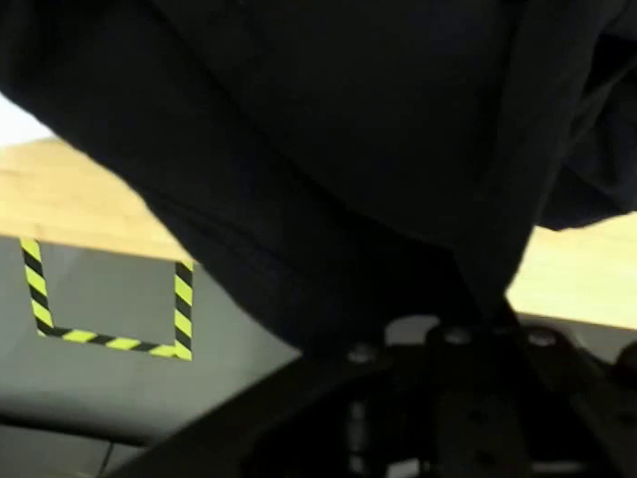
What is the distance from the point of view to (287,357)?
2101 millimetres

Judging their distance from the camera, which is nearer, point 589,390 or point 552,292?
point 589,390

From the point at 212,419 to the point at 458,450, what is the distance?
3.6cm

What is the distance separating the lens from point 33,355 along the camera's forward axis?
2190 mm

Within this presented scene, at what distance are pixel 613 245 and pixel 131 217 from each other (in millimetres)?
371

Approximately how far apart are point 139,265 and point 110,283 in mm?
126

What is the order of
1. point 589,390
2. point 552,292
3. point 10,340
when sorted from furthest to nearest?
point 10,340
point 552,292
point 589,390

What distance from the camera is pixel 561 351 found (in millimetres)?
121

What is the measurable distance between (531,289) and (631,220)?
9.5cm

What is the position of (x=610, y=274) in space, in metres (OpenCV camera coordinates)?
(0.231, 0.028, 0.522)

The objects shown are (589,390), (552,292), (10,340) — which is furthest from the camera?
(10,340)

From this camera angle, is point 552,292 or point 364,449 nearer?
point 364,449

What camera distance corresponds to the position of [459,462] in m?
0.085

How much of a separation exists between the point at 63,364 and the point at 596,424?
231.3 cm

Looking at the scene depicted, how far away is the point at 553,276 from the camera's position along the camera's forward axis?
0.528m

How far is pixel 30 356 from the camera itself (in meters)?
2.191

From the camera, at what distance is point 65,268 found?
1948 millimetres

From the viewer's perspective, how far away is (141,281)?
1.956 m

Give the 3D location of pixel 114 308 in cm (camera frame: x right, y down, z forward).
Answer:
(-60.9, 20.8, 203.5)

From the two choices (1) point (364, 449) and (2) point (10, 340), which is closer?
(1) point (364, 449)

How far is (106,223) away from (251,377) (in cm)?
172.5

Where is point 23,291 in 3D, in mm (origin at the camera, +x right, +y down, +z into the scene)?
(-869, 154, 2013)

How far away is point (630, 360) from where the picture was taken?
4.66 inches
